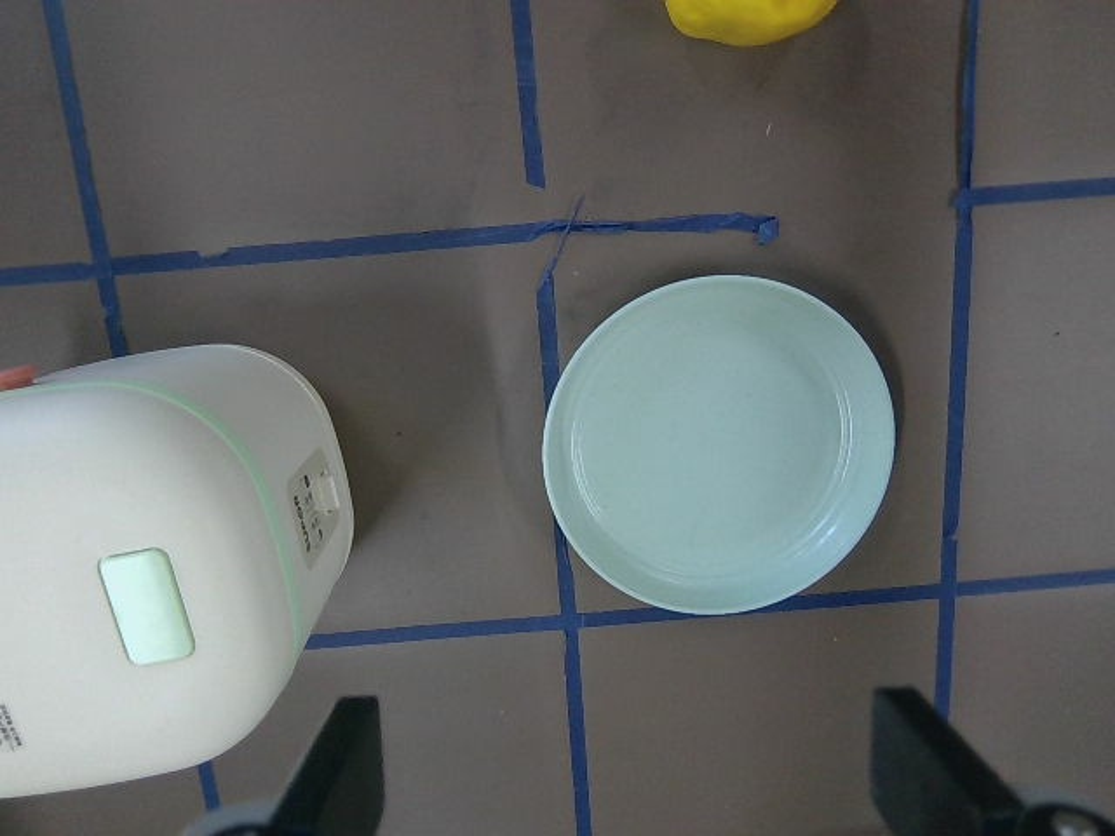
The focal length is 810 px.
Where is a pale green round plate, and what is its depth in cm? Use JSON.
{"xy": [718, 443], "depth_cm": 47.3}
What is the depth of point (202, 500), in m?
0.299
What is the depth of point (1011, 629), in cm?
51.5
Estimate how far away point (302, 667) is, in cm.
51.1
